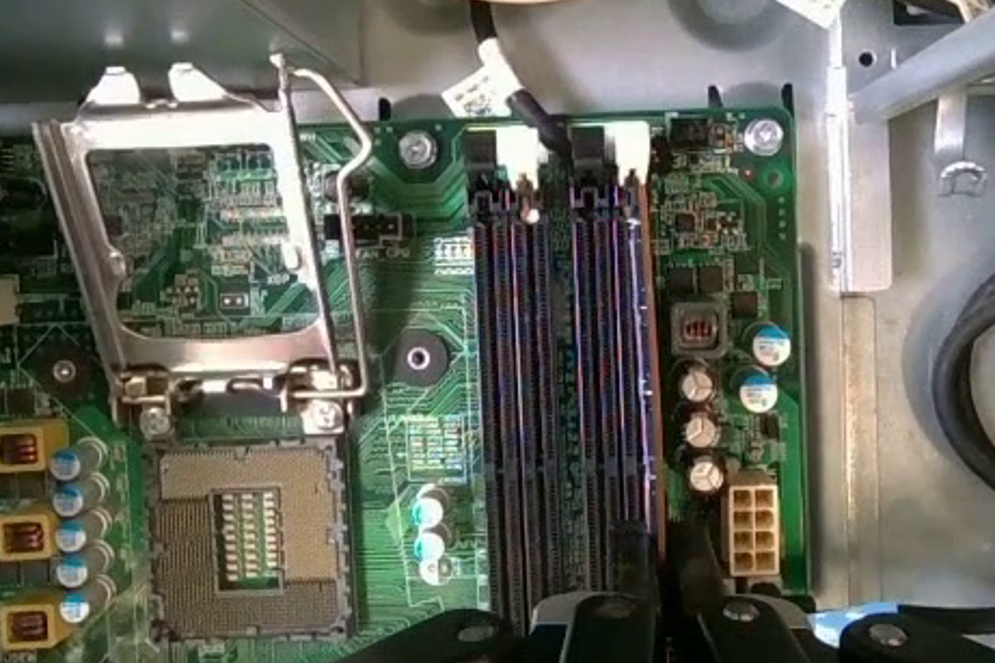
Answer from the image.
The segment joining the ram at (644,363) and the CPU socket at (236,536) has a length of 94 mm.
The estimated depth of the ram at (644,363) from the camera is 170 mm.
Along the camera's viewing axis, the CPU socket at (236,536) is 179 mm out.
